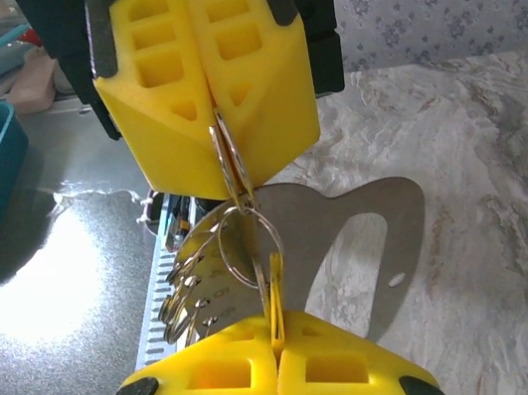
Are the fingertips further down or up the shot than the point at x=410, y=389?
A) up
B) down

A) up

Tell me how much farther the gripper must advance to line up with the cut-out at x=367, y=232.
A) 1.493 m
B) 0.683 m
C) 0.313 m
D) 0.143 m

C) 0.313 m

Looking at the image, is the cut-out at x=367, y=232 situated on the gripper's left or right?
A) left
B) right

B) right

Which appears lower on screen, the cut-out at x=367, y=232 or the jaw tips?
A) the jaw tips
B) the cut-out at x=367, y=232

A) the jaw tips

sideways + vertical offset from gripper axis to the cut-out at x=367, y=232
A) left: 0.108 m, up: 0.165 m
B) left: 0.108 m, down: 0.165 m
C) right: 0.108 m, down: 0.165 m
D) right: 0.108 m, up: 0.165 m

C) right: 0.108 m, down: 0.165 m

